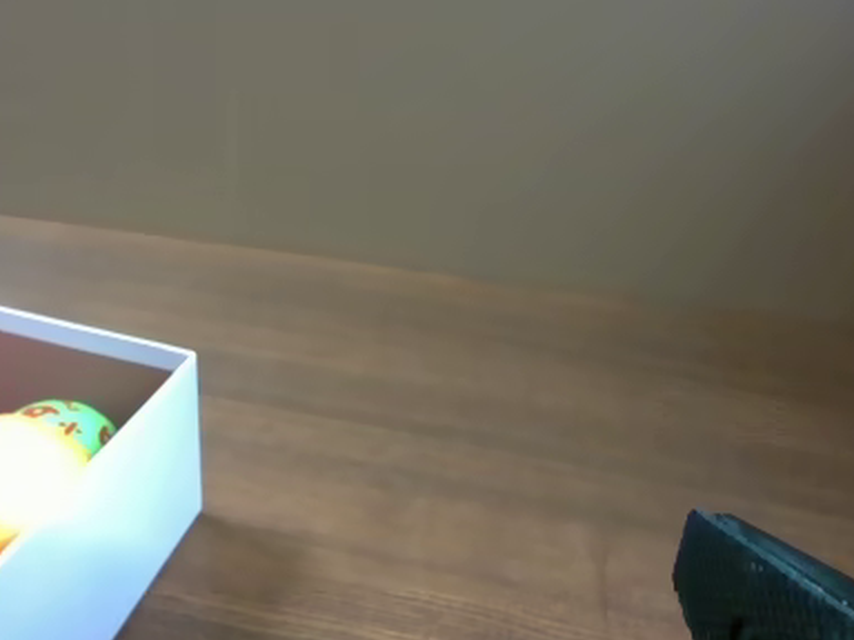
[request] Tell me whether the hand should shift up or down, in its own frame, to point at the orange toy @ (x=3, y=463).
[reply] You'd move down.
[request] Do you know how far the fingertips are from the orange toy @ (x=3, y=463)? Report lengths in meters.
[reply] approx 0.241 meters
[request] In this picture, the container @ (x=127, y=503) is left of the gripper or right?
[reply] Should be left.
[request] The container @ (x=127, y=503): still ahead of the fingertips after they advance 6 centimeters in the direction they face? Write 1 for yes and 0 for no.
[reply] 1
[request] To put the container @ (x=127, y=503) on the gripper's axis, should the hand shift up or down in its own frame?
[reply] The gripper should go down.
